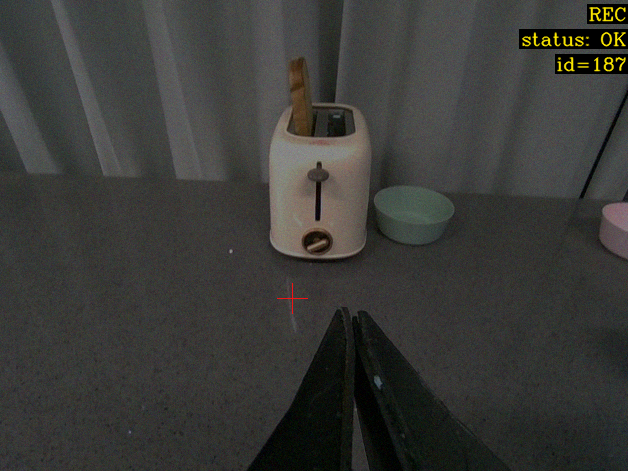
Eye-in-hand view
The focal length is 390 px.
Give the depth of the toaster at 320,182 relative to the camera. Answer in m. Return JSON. {"value_m": 0.456}
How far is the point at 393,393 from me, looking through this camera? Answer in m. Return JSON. {"value_m": 0.069}
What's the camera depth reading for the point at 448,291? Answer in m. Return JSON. {"value_m": 0.492}
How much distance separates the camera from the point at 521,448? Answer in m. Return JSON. {"value_m": 0.322}
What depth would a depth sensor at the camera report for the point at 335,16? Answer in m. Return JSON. {"value_m": 0.606}
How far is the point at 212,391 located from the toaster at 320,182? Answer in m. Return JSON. {"value_m": 0.249}
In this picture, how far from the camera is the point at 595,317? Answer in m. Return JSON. {"value_m": 0.456}
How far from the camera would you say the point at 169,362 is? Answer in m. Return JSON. {"value_m": 0.392}
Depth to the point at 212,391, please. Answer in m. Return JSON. {"value_m": 0.364}
